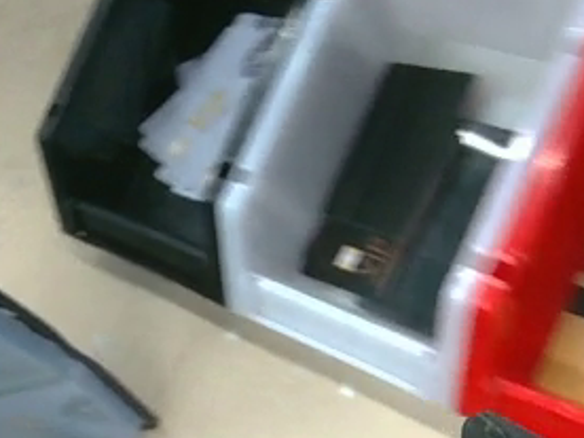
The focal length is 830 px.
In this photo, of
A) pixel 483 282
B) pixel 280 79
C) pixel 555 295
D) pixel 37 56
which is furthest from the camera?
pixel 37 56

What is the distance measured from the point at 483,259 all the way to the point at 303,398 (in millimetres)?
136

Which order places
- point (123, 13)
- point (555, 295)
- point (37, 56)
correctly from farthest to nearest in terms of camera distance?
point (37, 56), point (123, 13), point (555, 295)

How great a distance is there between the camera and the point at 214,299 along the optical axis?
41.8cm

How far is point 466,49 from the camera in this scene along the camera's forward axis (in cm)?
42.6

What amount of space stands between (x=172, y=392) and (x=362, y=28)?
211 mm

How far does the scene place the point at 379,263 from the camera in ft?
1.345

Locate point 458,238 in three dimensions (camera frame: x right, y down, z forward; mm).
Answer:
(77, 10, 401)

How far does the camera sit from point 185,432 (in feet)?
1.430

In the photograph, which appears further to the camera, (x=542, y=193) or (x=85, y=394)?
(x=85, y=394)

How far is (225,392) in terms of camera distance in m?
0.434

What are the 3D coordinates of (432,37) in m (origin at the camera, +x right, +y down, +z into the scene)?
(0.068, -0.088, 0.433)

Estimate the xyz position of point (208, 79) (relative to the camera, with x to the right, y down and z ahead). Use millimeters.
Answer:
(-48, -78, 483)

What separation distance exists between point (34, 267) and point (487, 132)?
0.279 metres

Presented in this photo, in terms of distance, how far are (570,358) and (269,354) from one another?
147 millimetres

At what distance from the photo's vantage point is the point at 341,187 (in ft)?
1.427

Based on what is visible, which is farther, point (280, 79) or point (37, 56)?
point (37, 56)

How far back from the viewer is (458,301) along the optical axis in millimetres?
323

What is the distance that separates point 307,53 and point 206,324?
156mm

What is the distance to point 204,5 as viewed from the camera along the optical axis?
0.499m

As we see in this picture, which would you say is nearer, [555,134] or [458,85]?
[555,134]

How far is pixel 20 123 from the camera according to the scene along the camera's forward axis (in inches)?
21.62

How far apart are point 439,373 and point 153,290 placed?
0.186 meters
